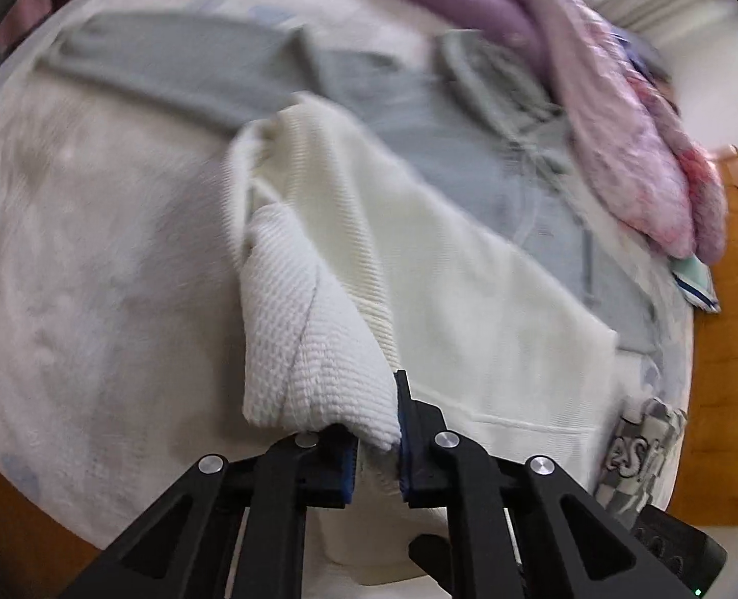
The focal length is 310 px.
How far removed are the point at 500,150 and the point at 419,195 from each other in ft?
0.705

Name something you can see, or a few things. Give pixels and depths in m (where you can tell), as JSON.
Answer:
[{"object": "white ribbed sweater", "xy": [452, 289], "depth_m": 0.235}, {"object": "pale bed cover", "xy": [96, 238]}, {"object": "checkered cloth", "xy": [636, 457]}, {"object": "grey garment", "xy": [233, 80], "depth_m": 0.214}]

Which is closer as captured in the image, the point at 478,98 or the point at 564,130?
the point at 478,98

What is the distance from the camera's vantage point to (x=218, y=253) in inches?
7.33

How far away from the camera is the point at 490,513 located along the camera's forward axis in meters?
0.047

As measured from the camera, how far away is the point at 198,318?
0.175m

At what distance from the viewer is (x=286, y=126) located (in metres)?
0.184

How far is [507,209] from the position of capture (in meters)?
0.339

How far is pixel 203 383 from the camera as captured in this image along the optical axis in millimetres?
170

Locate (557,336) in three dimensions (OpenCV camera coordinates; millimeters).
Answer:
(198, 39, 285)

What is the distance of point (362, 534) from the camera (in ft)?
0.590

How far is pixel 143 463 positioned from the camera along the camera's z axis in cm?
14.2

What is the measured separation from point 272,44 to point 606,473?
79.4 cm

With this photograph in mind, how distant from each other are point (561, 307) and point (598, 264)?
0.842 feet

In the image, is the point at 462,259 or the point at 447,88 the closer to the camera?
the point at 462,259

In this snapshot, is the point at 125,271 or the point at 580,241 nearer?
the point at 125,271

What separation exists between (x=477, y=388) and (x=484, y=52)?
0.514 m

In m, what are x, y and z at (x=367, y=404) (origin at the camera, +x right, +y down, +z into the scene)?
(0.000, 0.029, 0.082)
